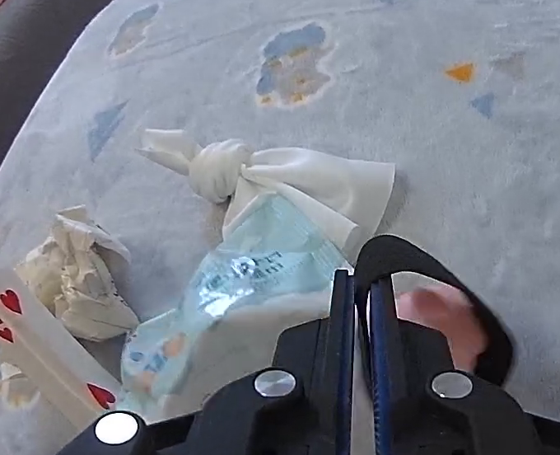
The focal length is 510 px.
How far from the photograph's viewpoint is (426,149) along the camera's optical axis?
0.226 m

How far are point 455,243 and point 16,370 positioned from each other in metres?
0.211

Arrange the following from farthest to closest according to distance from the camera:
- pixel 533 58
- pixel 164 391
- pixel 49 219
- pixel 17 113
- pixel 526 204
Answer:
pixel 17 113, pixel 49 219, pixel 533 58, pixel 526 204, pixel 164 391

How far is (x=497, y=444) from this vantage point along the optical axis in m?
0.062

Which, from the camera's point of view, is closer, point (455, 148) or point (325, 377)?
point (325, 377)

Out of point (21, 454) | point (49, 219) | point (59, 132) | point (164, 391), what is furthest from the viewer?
point (59, 132)

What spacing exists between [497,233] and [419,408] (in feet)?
0.430

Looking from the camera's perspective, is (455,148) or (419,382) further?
(455,148)

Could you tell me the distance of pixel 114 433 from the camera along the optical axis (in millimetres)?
72

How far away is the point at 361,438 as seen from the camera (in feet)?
0.544

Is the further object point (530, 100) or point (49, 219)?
point (49, 219)

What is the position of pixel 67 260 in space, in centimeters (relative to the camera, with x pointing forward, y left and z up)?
(22.1, 9.9, -1.7)

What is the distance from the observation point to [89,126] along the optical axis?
14.15 inches

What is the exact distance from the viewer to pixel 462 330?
0.140m

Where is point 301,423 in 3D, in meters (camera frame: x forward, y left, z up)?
(0.077, -0.003, -0.031)

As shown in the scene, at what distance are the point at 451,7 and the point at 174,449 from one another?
29.6cm

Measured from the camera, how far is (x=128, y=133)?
330 millimetres

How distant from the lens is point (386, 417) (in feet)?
0.248

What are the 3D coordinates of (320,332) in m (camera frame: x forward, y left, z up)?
(0.099, -0.008, -0.021)

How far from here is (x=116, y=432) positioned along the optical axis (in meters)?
0.072

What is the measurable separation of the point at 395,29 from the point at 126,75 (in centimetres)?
21.9

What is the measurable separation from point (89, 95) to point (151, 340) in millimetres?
277

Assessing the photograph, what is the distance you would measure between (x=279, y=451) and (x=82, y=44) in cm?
49.5
